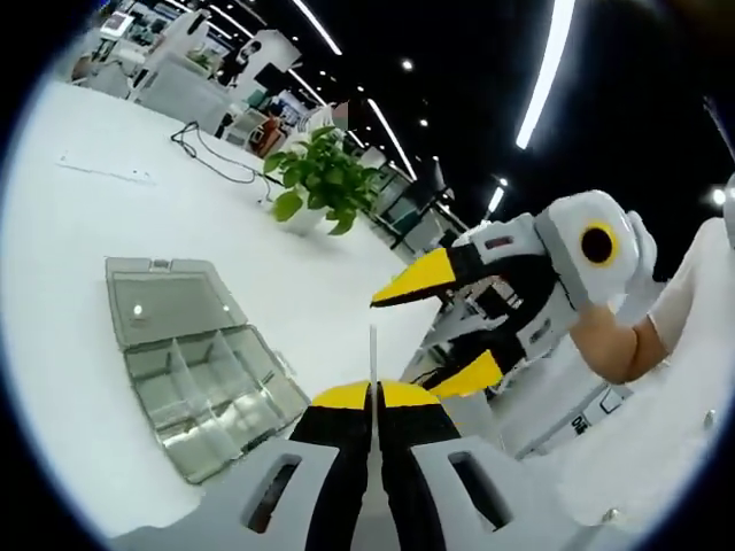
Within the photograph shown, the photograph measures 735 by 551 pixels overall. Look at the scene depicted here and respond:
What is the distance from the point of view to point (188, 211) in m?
0.357

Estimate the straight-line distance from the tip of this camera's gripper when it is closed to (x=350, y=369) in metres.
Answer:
0.303

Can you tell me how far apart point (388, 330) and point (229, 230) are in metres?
0.473

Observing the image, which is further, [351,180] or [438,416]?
[351,180]

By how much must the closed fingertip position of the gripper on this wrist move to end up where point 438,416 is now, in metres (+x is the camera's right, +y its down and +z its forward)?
(0.019, -0.010, -0.044)

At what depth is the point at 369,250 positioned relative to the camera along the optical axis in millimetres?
1263

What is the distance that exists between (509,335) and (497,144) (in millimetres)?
4066

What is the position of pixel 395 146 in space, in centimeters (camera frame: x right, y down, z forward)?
(52.4, -296.2, 502.8)

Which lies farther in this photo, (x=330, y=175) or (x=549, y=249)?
(x=330, y=175)

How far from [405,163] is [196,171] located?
546.3 cm

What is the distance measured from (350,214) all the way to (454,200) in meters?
5.362

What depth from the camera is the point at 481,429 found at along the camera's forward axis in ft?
0.786

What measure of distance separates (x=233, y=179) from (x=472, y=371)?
792 millimetres

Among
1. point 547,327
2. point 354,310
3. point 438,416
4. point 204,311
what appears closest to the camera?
point 438,416

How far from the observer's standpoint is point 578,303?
0.397ft

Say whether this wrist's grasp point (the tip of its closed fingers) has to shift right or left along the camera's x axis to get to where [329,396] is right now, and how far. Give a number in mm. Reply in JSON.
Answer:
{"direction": "left", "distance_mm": 21}

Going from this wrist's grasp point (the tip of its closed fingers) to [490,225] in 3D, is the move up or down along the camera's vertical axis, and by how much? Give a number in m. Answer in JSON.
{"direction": "up", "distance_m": 0.091}

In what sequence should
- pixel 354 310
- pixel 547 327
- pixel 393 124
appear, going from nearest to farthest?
pixel 547 327
pixel 354 310
pixel 393 124

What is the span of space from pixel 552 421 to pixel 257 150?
18.456 feet

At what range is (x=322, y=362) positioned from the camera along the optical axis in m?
0.359

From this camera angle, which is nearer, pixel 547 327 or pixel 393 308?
pixel 547 327

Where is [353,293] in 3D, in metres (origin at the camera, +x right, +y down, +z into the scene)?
(-0.055, 0.052, 0.668)

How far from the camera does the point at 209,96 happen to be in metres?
0.685

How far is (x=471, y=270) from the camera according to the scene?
130 mm

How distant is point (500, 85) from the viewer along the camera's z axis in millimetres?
1979

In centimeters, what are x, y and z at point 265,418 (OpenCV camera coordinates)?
(-10.0, 13.4, 18.0)

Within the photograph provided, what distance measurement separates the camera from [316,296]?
51.1 cm
